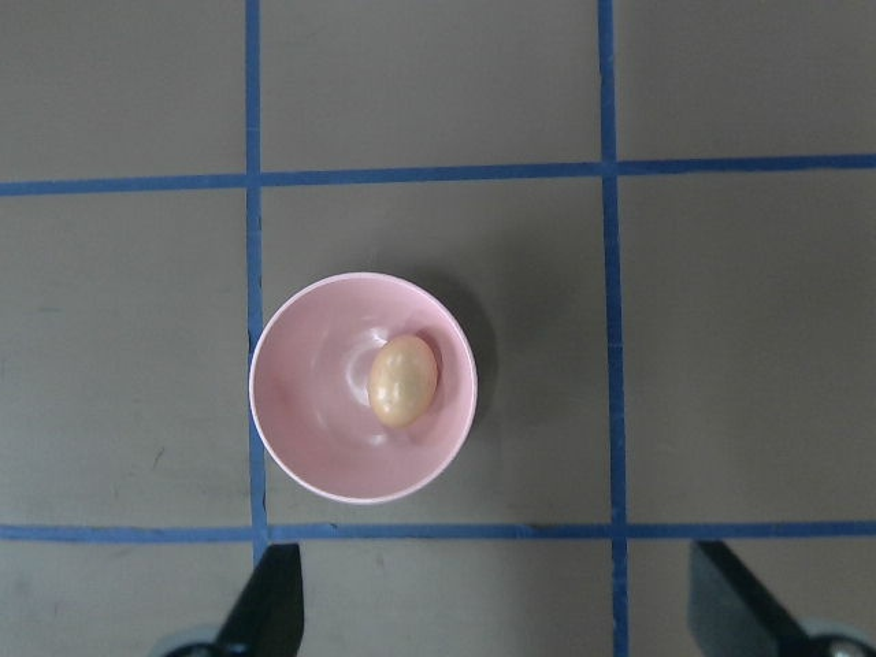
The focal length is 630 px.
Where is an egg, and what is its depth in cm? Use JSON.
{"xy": [403, 379], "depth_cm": 39.1}
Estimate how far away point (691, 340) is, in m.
0.416
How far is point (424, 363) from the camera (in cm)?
39.8
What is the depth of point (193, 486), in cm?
43.4
